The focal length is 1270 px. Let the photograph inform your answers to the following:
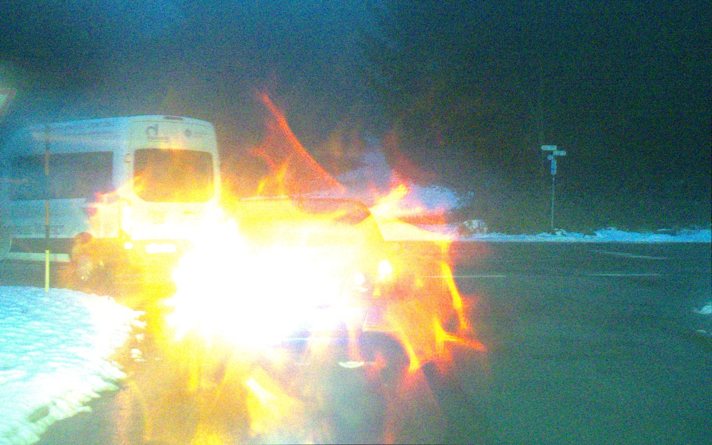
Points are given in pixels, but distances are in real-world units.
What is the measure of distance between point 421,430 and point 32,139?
10511mm

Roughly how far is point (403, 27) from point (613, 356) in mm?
44466

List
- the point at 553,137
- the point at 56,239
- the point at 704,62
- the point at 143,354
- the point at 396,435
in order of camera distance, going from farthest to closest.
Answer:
the point at 704,62 > the point at 553,137 > the point at 56,239 > the point at 143,354 > the point at 396,435

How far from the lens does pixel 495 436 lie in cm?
819

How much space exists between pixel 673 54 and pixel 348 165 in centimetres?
4135

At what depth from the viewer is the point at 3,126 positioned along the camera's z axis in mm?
17418

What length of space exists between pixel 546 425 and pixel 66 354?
435 centimetres

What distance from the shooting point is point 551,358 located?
1197 cm

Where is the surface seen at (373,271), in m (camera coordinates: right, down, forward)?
(0.15, 0.40, 9.58)

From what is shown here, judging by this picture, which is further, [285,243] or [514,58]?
[514,58]

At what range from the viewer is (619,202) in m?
41.6

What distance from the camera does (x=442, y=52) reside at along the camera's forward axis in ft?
189

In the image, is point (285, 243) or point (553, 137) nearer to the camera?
point (285, 243)

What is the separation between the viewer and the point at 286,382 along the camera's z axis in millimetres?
9569

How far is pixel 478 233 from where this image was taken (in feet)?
134

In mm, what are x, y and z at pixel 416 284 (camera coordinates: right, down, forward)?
(475, 501, 9579)

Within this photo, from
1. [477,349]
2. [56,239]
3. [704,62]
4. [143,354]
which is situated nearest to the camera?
[143,354]

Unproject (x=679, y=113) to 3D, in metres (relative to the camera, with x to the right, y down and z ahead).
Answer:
(12.87, -4.12, 50.24)

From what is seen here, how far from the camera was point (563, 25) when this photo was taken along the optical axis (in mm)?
52999

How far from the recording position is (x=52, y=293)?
53.8 feet

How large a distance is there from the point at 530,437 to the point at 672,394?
2387 mm

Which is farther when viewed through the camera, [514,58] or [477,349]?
[514,58]

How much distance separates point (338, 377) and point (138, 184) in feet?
33.7
